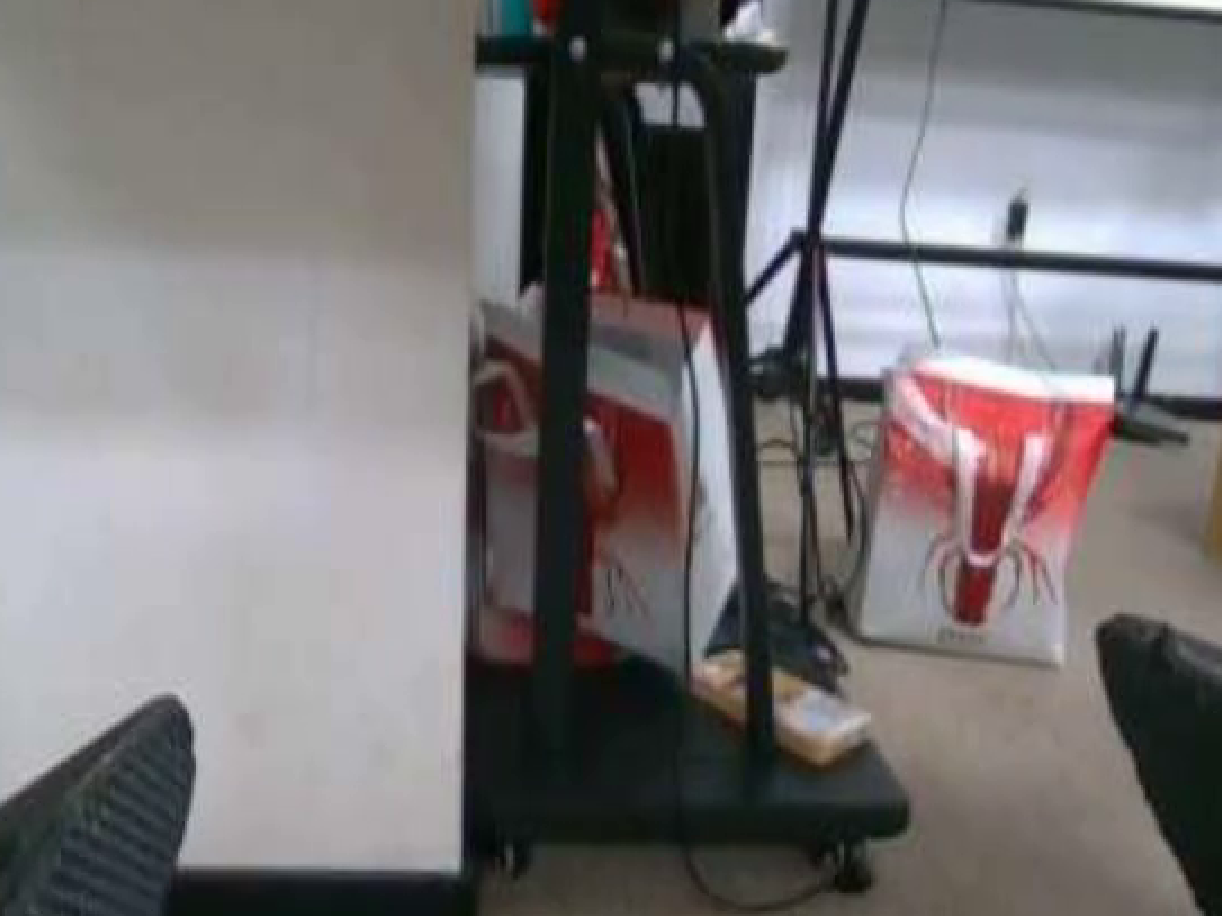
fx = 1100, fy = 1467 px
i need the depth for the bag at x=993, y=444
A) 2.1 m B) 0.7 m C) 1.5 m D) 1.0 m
C)
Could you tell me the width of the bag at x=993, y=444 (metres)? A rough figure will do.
0.3 m
